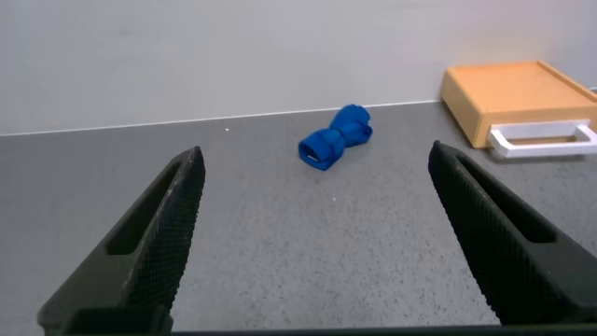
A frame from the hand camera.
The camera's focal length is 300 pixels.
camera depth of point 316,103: 75 centimeters
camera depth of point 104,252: 7 centimeters
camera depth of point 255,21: 65 centimeters
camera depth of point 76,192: 62 centimeters
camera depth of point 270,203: 52 centimeters
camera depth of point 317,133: 58 centimeters
